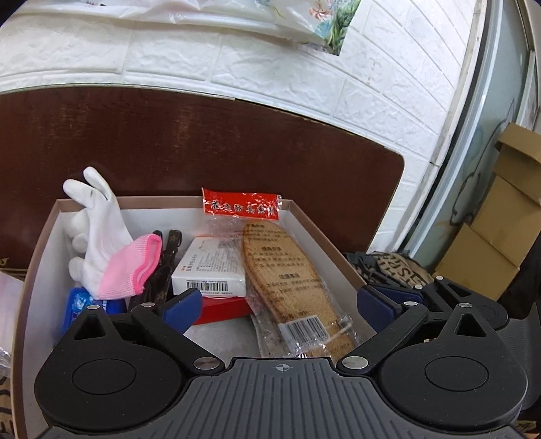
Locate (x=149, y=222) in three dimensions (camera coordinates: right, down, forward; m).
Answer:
(-0.149, -0.008, 0.261)

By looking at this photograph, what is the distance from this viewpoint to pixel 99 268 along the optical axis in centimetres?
17.7

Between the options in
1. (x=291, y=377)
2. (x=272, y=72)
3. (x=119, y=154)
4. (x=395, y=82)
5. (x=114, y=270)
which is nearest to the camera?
(x=291, y=377)

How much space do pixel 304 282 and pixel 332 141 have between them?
0.681 ft

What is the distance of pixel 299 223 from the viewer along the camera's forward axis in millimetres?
326

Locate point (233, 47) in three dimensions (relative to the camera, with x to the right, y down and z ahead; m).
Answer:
(-0.054, -0.209, 0.232)

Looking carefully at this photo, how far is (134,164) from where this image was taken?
0.748 ft

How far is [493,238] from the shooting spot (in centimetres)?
80.8

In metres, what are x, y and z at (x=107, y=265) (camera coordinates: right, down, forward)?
(-0.152, 0.032, 0.182)

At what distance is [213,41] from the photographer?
21.6 centimetres

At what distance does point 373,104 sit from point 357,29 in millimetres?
139

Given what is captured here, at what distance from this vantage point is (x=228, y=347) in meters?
0.194

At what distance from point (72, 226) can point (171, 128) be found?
15.1 cm

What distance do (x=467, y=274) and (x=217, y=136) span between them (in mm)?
1177

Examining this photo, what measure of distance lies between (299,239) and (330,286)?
0.258ft

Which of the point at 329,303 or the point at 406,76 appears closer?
the point at 329,303

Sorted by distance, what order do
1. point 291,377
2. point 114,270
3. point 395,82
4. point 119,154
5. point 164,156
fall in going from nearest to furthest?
point 291,377, point 114,270, point 119,154, point 164,156, point 395,82

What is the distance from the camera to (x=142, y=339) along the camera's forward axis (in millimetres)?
79

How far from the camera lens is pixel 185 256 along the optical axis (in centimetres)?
24.4

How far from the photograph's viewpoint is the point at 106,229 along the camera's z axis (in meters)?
0.195

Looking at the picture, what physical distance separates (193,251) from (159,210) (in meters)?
0.061

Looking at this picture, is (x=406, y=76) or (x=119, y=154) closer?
(x=119, y=154)

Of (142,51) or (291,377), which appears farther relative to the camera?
(142,51)
